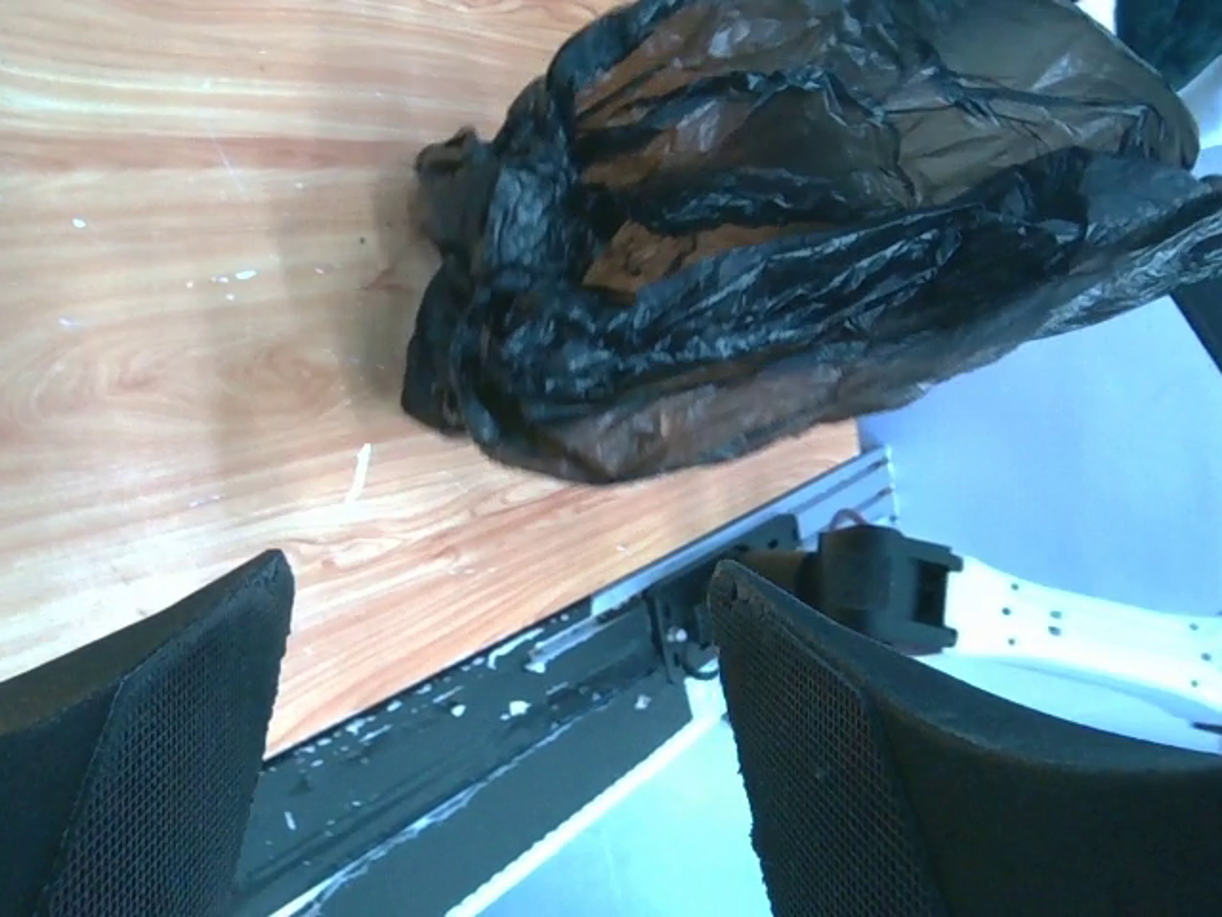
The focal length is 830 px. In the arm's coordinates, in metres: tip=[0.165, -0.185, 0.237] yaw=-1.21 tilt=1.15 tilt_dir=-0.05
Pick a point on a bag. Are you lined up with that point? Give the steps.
Bag: at (781, 249)
Where the gripper would land if lowered vertically: (96, 557)
Offset right in the picture ≈ 0.132 m
Offset up in the picture ≈ 0.102 m
Picture right, in the arm's axes = (cos(yaw), sin(yaw)) = (cos(-1.21), sin(-1.21)) = (0.353, -0.936)
Picture up, in the arm's axes = (-sin(yaw), cos(yaw)) = (0.936, 0.353)
Move = offset right * picture right + offset up * picture up = 0.132 * (0.353, -0.936) + 0.102 * (0.936, 0.353) = (0.142, -0.088) m
Target = tip + move = (0.165, -0.185) + (0.142, -0.088) = (0.307, -0.273) m
Distance to move = sqrt(0.142^2 + (-0.088)^2) = 0.167 m
Lined up (within 0.02 m)? 0.167 >= 0.02, so no
